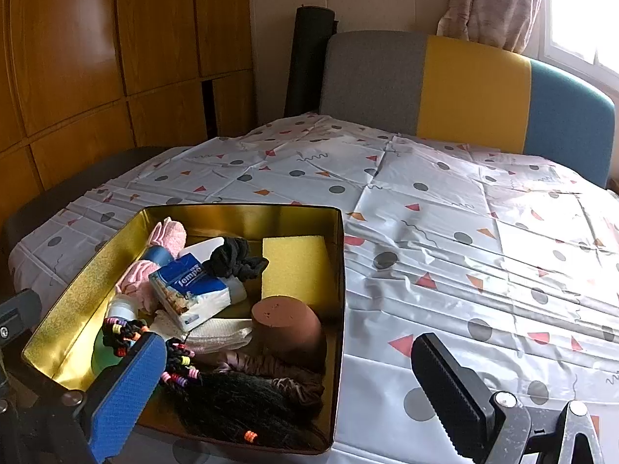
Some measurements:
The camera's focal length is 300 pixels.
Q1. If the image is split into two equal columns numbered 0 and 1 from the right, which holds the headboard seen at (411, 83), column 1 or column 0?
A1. Column 0.

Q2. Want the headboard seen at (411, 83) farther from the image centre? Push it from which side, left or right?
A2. Left.

